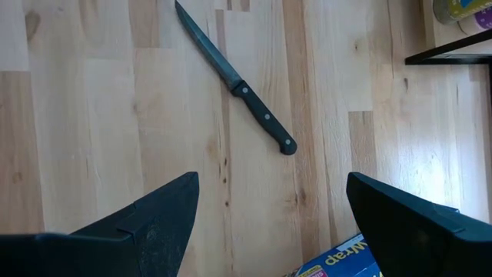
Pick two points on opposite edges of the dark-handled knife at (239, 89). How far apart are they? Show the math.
Physical size ≈ 20.4 cm
Endpoints: (177, 15), (294, 153)
Size in the image = √((294 − 177)² + (153 − 15)²) = 181 px
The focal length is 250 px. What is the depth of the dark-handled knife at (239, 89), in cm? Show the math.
Depth = focal length × physical size ÷ size in the image = 250 × 20.4 ÷ 181 = 28.2 cm
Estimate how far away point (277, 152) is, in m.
0.305
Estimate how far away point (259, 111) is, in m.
0.287
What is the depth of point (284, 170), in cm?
30.8
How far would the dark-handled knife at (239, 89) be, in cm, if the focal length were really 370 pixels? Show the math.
Depth = focal length × physical size ÷ size in the image = 370 × 20.4 ÷ 181 = 41.7 cm
